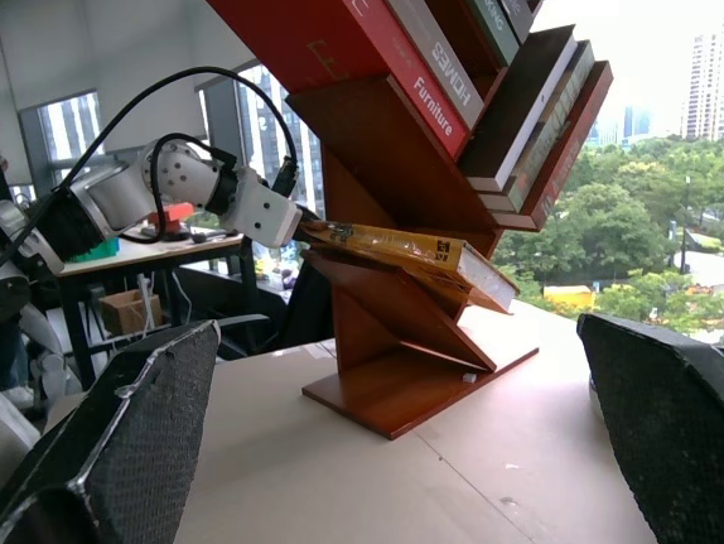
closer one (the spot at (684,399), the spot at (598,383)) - The spot at (684,399)
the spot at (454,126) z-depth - 19.5 in
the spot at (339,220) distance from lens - 24.9 in
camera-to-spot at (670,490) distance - 2.8 in
